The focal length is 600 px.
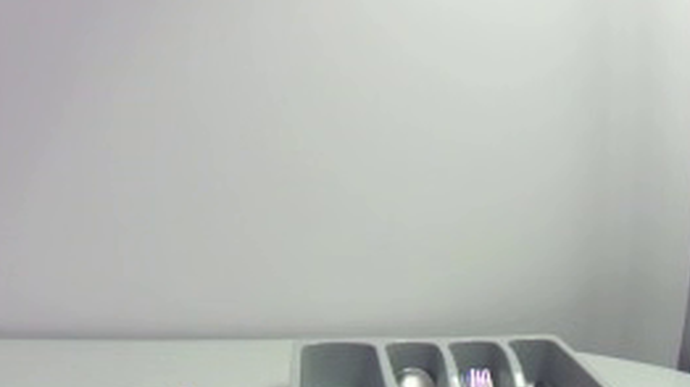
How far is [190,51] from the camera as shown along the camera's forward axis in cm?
75.9

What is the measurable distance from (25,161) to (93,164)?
0.338 ft

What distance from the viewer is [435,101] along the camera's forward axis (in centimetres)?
80.9

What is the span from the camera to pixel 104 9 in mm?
737

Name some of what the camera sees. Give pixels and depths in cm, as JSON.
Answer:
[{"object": "organizer", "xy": [317, 383], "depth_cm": 60.0}]

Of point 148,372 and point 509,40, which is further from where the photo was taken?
point 509,40

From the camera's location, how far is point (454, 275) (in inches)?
32.91

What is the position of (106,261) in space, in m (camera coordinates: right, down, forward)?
(-0.325, 0.087, 0.767)

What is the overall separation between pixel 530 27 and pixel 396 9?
7.85 inches

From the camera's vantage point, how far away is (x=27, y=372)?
62.3cm

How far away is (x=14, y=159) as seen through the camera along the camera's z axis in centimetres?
73.6

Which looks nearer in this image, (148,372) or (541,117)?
(148,372)

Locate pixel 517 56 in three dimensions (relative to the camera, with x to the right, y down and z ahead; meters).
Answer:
(0.243, -0.200, 0.820)

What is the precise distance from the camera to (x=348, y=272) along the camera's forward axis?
0.81 metres

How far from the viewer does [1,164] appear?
0.73 metres

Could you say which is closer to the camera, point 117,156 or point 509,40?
point 117,156

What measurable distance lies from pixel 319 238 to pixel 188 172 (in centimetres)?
19.7

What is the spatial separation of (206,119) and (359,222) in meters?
0.25
